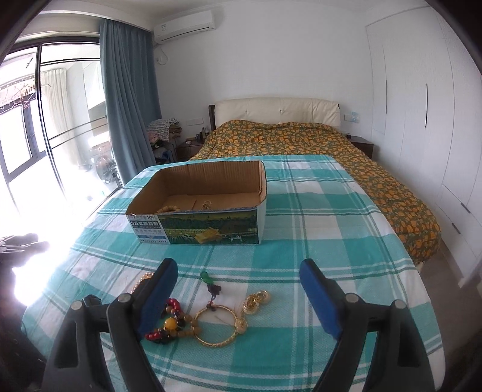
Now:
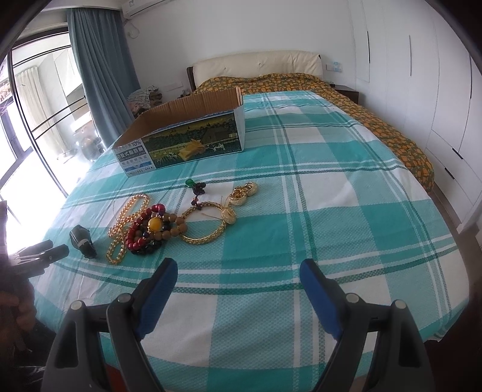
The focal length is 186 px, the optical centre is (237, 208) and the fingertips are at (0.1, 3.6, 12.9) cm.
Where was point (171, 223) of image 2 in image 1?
[186, 323]
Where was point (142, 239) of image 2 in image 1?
[158, 334]
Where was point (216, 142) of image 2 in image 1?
[234, 233]
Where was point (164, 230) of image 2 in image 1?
[180, 329]
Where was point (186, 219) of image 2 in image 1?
[200, 318]
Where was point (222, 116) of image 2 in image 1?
[244, 212]
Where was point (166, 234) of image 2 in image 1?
[181, 333]
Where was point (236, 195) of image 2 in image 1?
[249, 305]
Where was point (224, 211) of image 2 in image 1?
[237, 323]
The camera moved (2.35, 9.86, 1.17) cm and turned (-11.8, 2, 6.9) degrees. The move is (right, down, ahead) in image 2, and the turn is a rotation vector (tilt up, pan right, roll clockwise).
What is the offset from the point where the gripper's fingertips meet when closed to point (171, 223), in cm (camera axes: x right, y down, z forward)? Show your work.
In image 1: (186, 323)
Lens distortion: too large to triangulate
Depth by eye ≈ 23.0 cm
Right of the camera ≈ -8.6 cm
Down from the camera ≈ 1.9 cm
Offset = (right, down, depth) - fingertips = (-8.6, 1.9, 23.0) - (0.1, 3.6, 12.9) = (-8.7, -1.7, 10.1) cm
Would closing now pinch that exact spot? no
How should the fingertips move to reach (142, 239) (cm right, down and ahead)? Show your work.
In image 1: (158, 334)
Lens distortion: too large to triangulate
Depth by eye ≈ 20.4 cm
Right of the camera ≈ -11.6 cm
Down from the camera ≈ 3.8 cm
Offset = (right, down, depth) - fingertips = (-11.6, 3.8, 20.4) - (0.1, 3.6, 12.9) = (-11.7, 0.2, 7.5) cm
Would closing now pinch that exact spot? no
